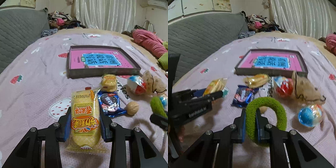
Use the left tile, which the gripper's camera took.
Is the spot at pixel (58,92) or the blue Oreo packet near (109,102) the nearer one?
The blue Oreo packet near (109,102).
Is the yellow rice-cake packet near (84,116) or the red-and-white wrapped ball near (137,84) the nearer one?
The yellow rice-cake packet.
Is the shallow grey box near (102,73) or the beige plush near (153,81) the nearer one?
The beige plush.
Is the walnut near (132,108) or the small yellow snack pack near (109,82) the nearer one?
The walnut.
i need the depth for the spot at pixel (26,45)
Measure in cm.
60.1 centimetres.
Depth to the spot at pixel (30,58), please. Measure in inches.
14.3 inches.
